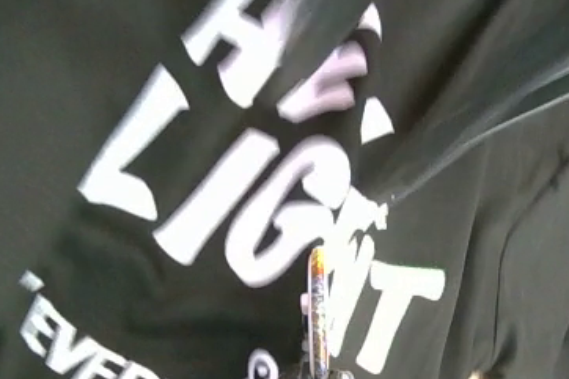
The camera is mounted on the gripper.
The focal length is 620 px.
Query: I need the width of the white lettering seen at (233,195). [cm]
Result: roughly 1.2 cm
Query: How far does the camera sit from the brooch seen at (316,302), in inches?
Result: 5.8 in from the camera.
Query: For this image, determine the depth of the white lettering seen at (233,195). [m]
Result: The depth is 0.197 m.
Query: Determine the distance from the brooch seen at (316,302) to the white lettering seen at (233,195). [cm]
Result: They're about 6.7 cm apart.
